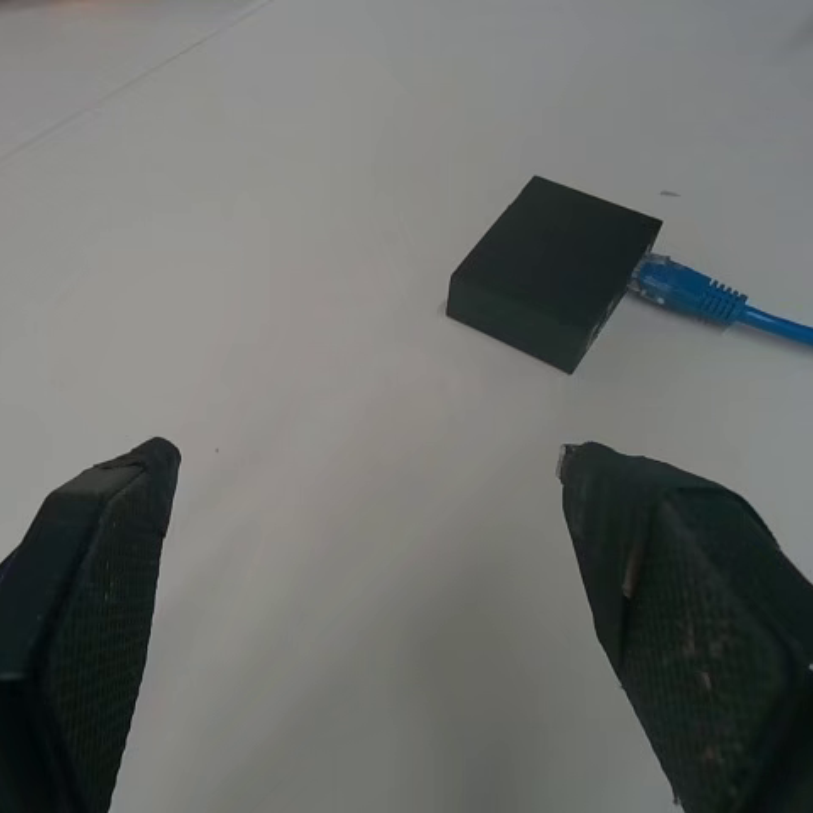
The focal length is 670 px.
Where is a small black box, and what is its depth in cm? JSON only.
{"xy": [539, 287], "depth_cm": 19.5}
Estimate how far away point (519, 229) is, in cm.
20.8
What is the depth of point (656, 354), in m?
0.198
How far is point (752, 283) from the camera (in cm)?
20.7
